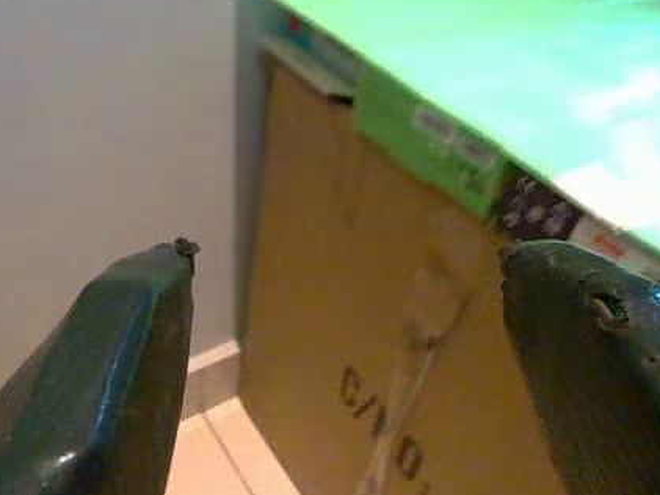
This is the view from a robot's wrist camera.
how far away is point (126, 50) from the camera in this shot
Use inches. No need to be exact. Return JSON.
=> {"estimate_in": 21}
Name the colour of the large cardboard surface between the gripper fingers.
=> Brown
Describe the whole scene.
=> A large cardboard carton with tape and dark printed lettering on its side stands on a tiled floor beside a plain wall. Colourful packages, including a green one, lie along its top edge. Two dark gripper fingers reach in from the left and right.
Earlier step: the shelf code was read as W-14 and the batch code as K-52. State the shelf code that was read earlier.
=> W-14
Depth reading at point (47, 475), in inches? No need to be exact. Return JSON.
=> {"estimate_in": 2}
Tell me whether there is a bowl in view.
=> No, there is no bowl in view.
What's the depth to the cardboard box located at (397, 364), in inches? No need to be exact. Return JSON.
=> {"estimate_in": 21}
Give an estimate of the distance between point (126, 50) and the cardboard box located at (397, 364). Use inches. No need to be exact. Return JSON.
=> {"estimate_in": 14}
